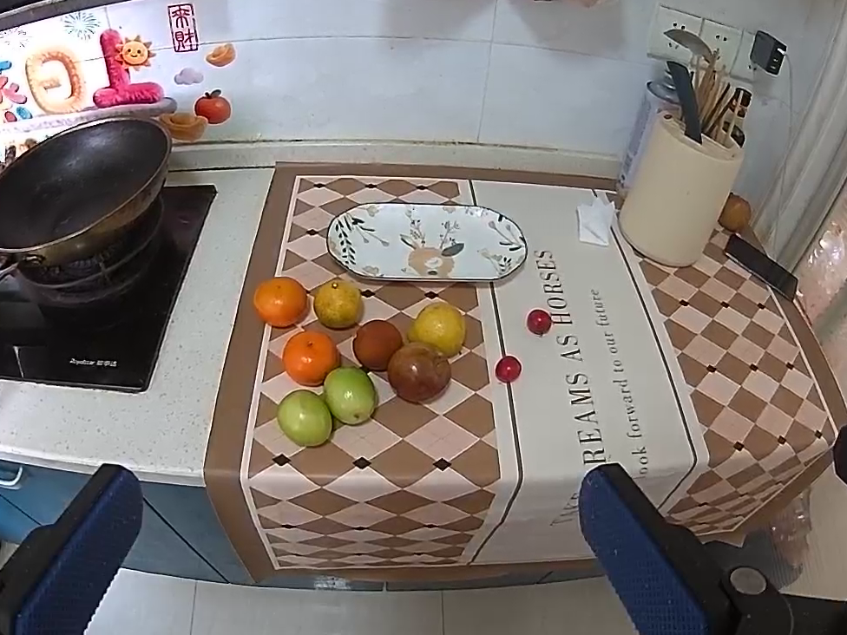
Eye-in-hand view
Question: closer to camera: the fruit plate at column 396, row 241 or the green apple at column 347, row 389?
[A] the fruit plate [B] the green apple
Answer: B

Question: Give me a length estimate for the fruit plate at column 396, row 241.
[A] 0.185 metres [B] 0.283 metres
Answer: B

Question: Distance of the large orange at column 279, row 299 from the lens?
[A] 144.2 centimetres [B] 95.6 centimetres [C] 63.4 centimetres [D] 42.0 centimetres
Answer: C

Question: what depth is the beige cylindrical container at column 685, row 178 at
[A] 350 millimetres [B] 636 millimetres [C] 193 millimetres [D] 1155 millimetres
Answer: B

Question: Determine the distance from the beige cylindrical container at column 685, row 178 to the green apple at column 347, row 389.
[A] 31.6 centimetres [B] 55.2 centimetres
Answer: B

